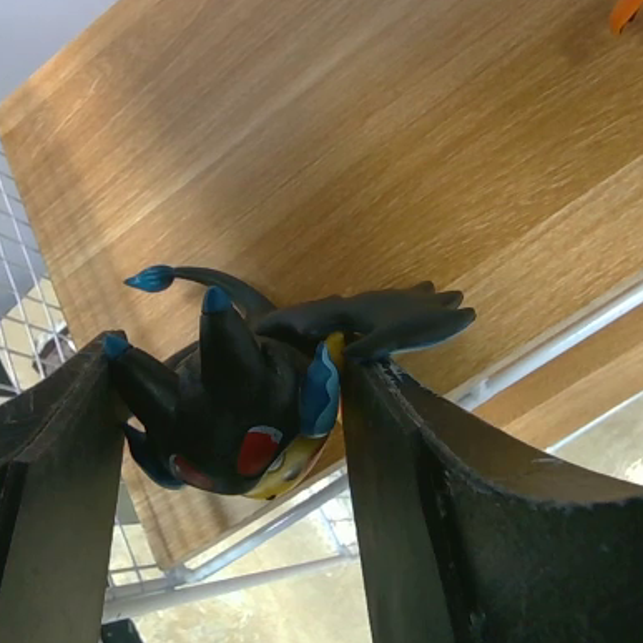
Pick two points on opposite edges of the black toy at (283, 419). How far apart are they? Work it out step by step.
Real span: about 3.7 cm
Edges: (278, 494), (291, 306)
Span in the image = sqrt((291 - 278)^2 + (494 - 306)^2) = 188 px
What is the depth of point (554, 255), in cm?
15.4
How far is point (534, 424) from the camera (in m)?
0.359
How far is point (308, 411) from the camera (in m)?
0.120
